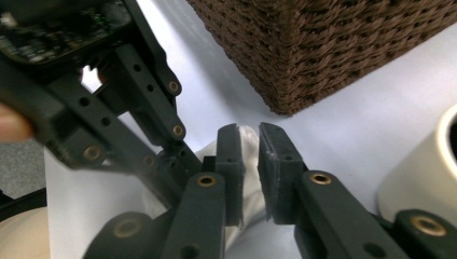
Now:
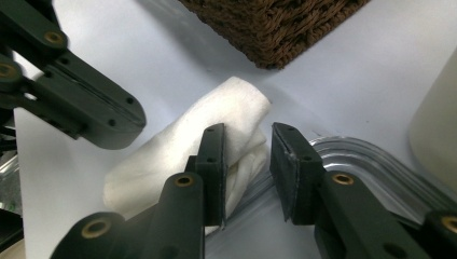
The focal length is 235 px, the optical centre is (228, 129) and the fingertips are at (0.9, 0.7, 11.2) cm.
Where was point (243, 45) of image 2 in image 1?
[262, 91]
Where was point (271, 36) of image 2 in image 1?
[288, 94]
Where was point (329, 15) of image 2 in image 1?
[334, 82]
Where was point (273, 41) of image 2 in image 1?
[289, 98]
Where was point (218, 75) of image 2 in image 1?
[236, 109]
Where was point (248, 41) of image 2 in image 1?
[268, 90]
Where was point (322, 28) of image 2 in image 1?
[328, 91]
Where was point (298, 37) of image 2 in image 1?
[308, 95]
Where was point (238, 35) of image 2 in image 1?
[261, 83]
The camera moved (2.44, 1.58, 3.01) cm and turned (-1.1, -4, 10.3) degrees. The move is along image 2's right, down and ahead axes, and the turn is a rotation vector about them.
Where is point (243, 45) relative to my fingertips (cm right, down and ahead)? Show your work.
Match in image 1: (262, 91)
Lens distortion: small
Corrected for the turn = (262, 91) rotated by (1.1, 4, -10.3) degrees = (271, 79)
Shift in y = 79 - 45 = 34 px
Pixels from centre = 79 - 129 = -50 px
Depth = (focal length * move down - pixels from centre * move ahead) / shift = (235 * 1.58 - (-50) * 3.01) / 34 = (371.3 - (-150.5)) / 34 = 521.8 / 34 = 15.3 cm
Right of the camera = (x - centre x) * depth / focal length = (243 - 228) * 15.3 / 235 = 1.0 cm
Down from the camera = (y - centre y) * depth / focal length = (45 - 129) * 15.3 / 235 = -5.5 cm
Offset = (right, down, depth) - fingertips = (1.0, -5.5, 15.3) - (0.9, 0.7, 11.2) = (0.1, -6.2, 4.1) cm
Between the fingers? no
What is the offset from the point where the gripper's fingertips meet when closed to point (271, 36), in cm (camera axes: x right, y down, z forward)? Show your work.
Match in image 1: (288, 94)
Lens distortion: small
Corrected for the turn = (288, 94) rotated by (1.1, 4, -10.3) degrees = (298, 77)
Shift in y = 77 - 36 = 41 px
Pixels from centre = 77 - 129 = -52 px
Depth = (focal length * move down - pixels from centre * move ahead) / shift = (235 * 1.58 - (-52) * 3.01) / 41 = (371.3 - (-156.52)) / 41 = 527.82 / 41 = 12.9 cm
Right of the camera = (x - centre x) * depth / focal length = (271 - 228) * 12.9 / 235 = 2.4 cm
Down from the camera = (y - centre y) * depth / focal length = (36 - 129) * 12.9 / 235 = -5.1 cm
Offset = (right, down, depth) - fingertips = (2.4, -5.1, 12.9) - (0.9, 0.7, 11.2) = (1.5, -5.8, 1.7) cm
Between the fingers? no
